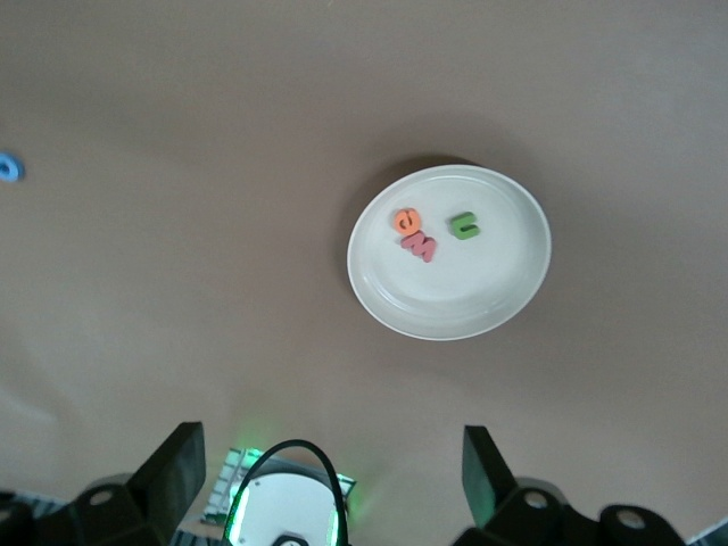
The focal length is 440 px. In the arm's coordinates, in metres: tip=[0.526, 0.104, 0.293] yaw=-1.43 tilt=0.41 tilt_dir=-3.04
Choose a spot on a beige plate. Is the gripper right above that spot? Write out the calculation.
Beige plate: at (456, 291)
Spot straight below the gripper: (357, 181)
Gap right in the picture ~ 0.105 m
Gap up in the picture ~ -0.123 m
Picture right, in the arm's axes = (cos(yaw), sin(yaw)) = (cos(-1.43), sin(-1.43)) = (0.140, -0.990)
Picture up, in the arm's axes = (-sin(yaw), cos(yaw)) = (0.990, 0.140)
Move = gap right * picture right + gap up * picture up = 0.105 * (0.140, -0.990) + (-0.123) * (0.990, 0.140) = (-0.107, -0.121) m
New position = tip + move = (0.526, 0.104) + (-0.107, -0.121) = (0.419, -0.017) m
Distance to move = sqrt((-0.107)**2 + (-0.121)**2) = 0.162 m
Lined up (within 0.02 m)? 0.162 >= 0.02, so no
